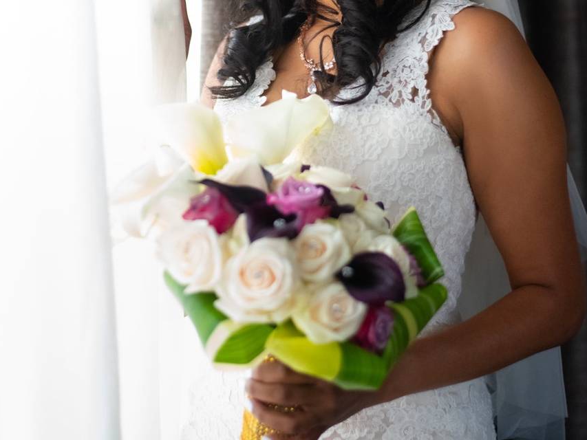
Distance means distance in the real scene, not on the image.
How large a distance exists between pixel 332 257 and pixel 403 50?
68 centimetres

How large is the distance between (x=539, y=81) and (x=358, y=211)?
0.50 meters

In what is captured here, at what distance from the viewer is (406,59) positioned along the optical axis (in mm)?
1201

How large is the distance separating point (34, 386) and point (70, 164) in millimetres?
245

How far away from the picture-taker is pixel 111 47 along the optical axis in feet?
3.09

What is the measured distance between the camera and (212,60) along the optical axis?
1.46 meters

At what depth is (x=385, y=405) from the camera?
1107 mm

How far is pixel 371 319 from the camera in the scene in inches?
26.2

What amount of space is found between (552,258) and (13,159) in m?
0.76

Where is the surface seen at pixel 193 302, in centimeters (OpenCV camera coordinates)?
(-10, 8, 68)

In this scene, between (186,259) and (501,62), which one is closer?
(186,259)

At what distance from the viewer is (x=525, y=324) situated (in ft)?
3.47

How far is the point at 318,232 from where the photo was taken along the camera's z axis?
65 centimetres

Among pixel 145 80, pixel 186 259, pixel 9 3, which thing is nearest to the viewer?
pixel 186 259

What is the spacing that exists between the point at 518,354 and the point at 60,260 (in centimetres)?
67

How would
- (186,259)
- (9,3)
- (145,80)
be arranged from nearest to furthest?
(186,259) → (9,3) → (145,80)

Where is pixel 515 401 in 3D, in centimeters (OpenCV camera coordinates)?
(50, 41, 161)

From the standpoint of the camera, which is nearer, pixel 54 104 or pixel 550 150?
pixel 54 104

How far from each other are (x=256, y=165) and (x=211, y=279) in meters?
0.16

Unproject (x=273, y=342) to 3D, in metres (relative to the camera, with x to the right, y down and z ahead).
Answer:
(-0.02, 0.11, 0.65)

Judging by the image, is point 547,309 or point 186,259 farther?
point 547,309

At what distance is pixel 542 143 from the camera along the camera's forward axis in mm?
1077

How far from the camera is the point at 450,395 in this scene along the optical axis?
116 centimetres
